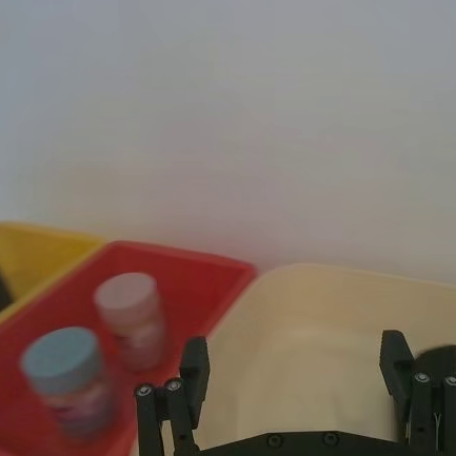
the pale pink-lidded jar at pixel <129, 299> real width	5 centimetres
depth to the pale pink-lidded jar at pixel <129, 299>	35 centimetres
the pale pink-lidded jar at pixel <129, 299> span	9 centimetres
